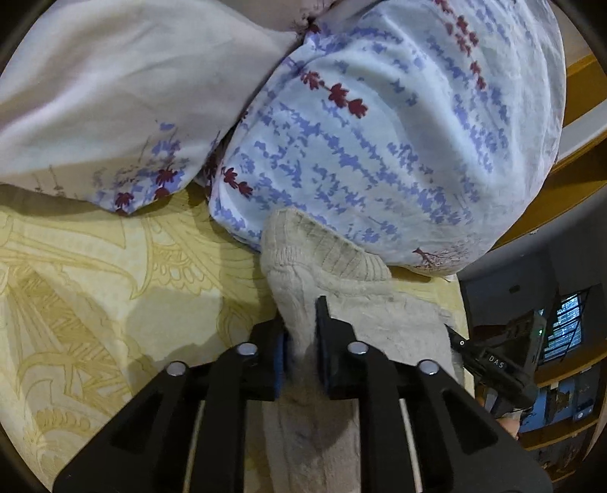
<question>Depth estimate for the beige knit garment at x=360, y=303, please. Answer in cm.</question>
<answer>The depth of the beige knit garment at x=360, y=303 is 15.1 cm.</answer>
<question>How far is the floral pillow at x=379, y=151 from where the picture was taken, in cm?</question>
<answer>The distance between the camera and the floral pillow at x=379, y=151 comes out to 10.2 cm.</answer>
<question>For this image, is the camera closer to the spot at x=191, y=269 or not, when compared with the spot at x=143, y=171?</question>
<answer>No</answer>
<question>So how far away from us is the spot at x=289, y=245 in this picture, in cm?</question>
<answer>The image puts the spot at x=289, y=245 at a depth of 11.5 cm.</answer>
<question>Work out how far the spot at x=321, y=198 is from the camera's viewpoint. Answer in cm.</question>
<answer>The camera sees the spot at x=321, y=198 at a depth of 11.6 cm.</answer>
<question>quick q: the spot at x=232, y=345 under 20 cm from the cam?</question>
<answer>Yes</answer>
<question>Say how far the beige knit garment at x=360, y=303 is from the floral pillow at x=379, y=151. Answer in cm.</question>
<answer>The estimated distance from the floral pillow at x=379, y=151 to the beige knit garment at x=360, y=303 is 9.7 cm.</answer>
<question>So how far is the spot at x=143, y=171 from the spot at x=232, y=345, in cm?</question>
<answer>The real-world distance between the spot at x=143, y=171 and the spot at x=232, y=345 is approximately 10.0 cm.</answer>
